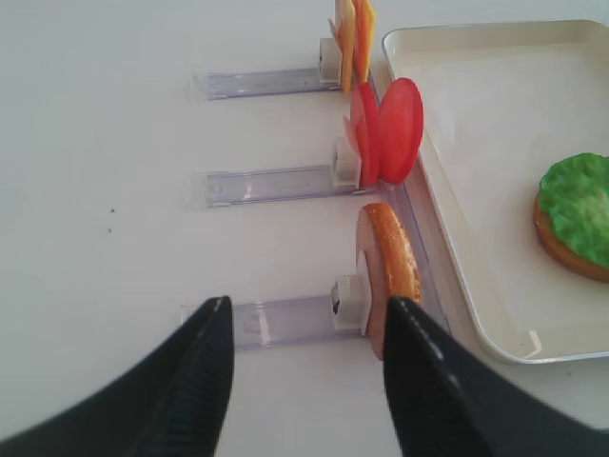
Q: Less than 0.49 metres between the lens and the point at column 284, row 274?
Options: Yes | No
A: Yes
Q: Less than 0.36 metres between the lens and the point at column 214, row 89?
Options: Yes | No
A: No
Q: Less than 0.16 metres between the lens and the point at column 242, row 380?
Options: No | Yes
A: No
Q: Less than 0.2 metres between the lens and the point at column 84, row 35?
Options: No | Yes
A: No
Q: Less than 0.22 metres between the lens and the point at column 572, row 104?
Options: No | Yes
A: No
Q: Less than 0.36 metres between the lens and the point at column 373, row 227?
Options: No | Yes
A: Yes
